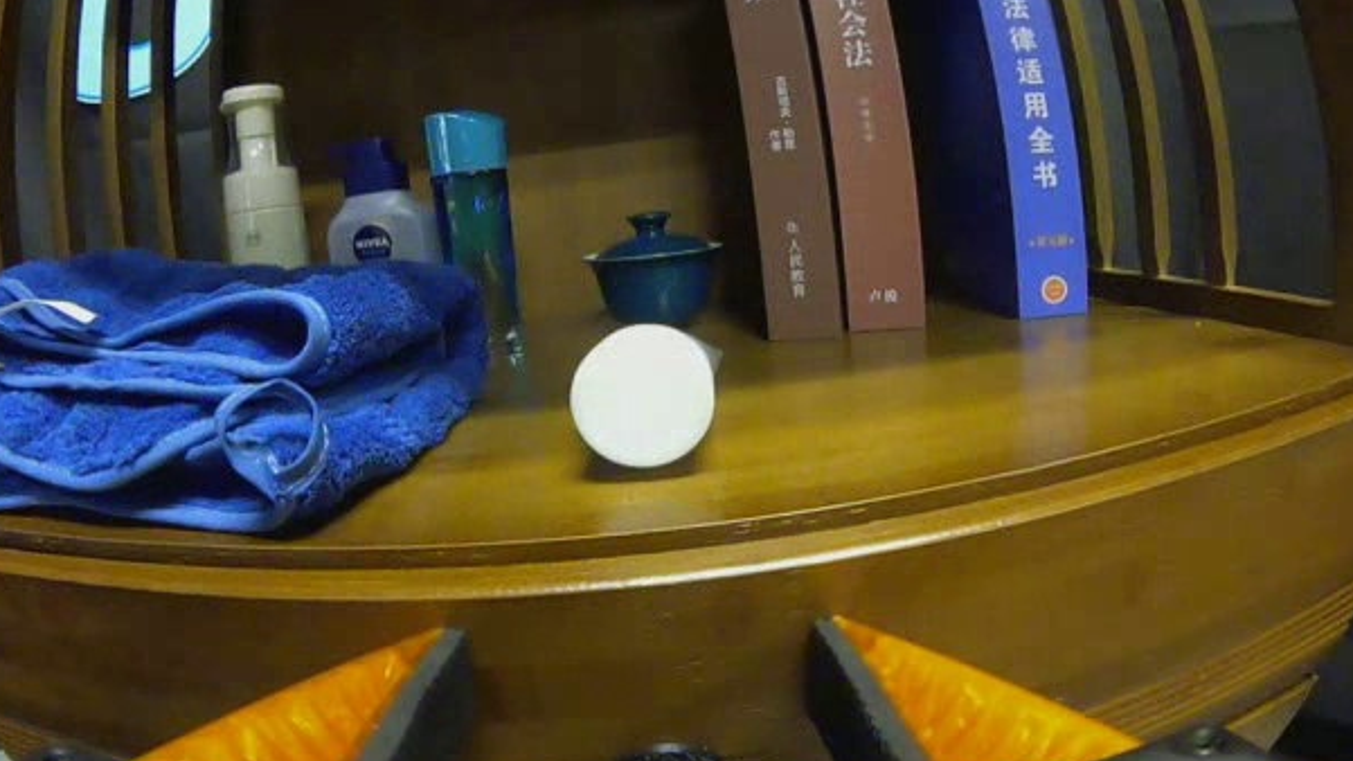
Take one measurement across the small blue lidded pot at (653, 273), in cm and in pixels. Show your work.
Physical size: about 6.0 cm
Edge pixels: (611, 248), (706, 306)
Apparent size = sqrt((706 - 611)^2 + (306 - 248)^2) = 111 px
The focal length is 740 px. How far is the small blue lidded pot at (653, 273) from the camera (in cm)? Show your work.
Depth = focal length * physical size / apparent size = 740 * 6.0 / 111 = 40.0 cm
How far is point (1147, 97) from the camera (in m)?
0.28
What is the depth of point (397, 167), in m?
0.39
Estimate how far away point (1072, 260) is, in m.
0.31
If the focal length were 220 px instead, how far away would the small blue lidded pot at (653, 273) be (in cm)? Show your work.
Depth = focal length * physical size / apparent size = 220 * 6.0 / 111 = 11.9 cm
